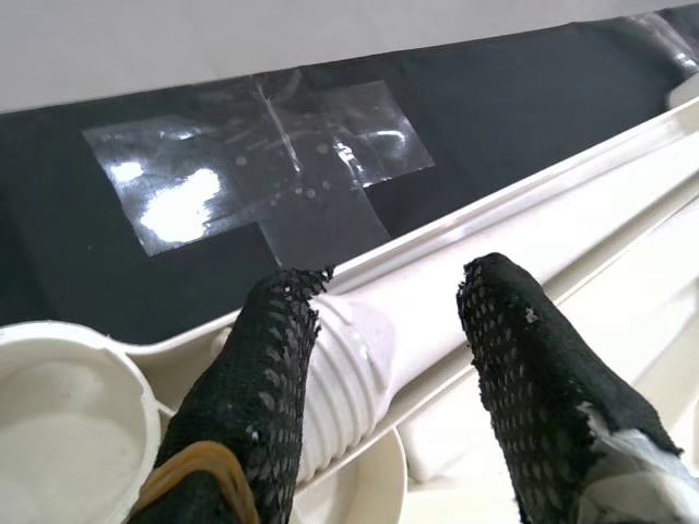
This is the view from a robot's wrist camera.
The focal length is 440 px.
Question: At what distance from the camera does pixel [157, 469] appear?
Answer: About 6 centimeters.

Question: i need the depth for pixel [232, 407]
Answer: I'd say 6 centimeters.

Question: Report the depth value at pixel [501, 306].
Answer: The depth is 8 centimeters.

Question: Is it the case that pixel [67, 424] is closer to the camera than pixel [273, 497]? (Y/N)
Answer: N

